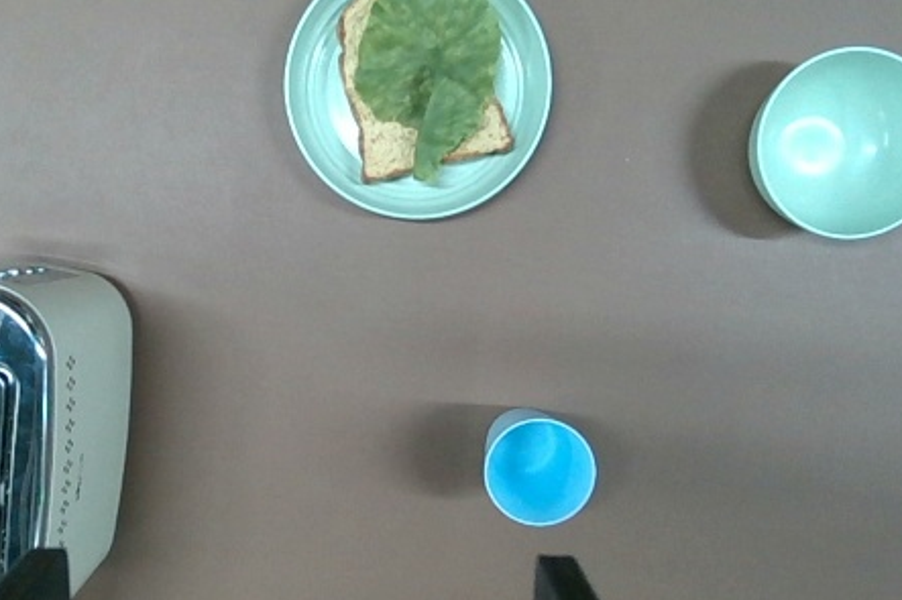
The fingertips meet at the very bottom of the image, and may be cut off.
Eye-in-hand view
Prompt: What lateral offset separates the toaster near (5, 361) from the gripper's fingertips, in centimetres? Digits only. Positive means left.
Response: 19.2

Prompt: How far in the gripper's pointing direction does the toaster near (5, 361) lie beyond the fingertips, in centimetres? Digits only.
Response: 29.4

